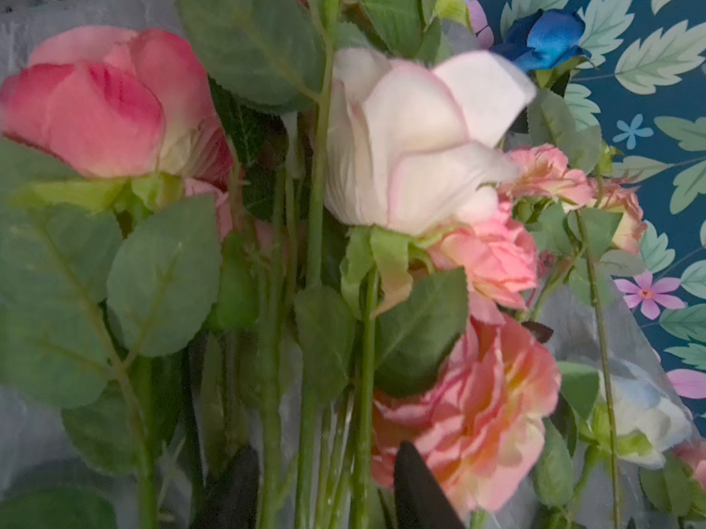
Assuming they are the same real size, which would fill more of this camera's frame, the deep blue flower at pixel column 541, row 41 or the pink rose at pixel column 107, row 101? the pink rose
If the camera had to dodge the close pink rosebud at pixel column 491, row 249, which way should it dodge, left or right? left
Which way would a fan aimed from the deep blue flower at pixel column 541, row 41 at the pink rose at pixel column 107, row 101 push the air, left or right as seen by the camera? left
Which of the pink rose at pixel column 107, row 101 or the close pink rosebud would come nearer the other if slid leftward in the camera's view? the close pink rosebud
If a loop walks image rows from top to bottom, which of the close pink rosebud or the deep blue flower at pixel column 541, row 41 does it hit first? the deep blue flower
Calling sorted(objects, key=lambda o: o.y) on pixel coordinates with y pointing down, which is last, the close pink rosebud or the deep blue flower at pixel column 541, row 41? the close pink rosebud
